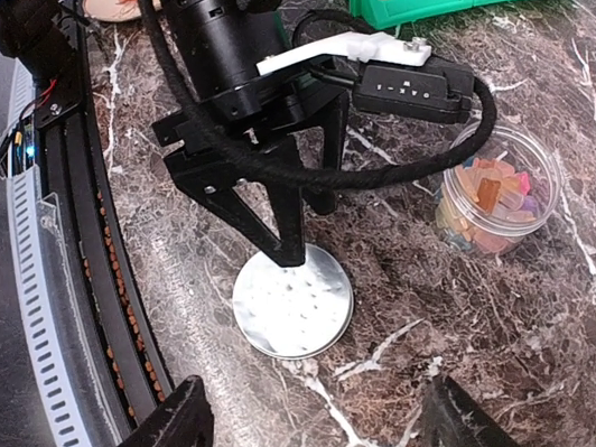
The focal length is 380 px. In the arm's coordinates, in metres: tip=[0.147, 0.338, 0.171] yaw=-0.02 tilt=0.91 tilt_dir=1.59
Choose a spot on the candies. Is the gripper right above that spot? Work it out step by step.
Candies: pixel (494, 193)
Spot straight below the gripper: (329, 385)
Error right in the picture: about 0.116 m
Error up in the picture: about 0.118 m
Picture right, in the arm's axes = (cos(yaw), sin(yaw)) = (cos(-0.02), sin(-0.02)) = (1.000, -0.020)
Picture up, in the arm's axes = (-sin(yaw), cos(yaw)) = (0.020, 1.000)
Move = error right * picture right + error up * picture up = 0.116 * (1.000, -0.020) + 0.118 * (0.020, 1.000) = (0.118, 0.116) m
Goal = tip + move = (0.147, 0.338) + (0.118, 0.116) = (0.265, 0.454) m
Distance to move = sqrt(0.118^2 + 0.116^2) = 0.165 m
Lined up (within 0.02 m)? 0.165 >= 0.02, so no
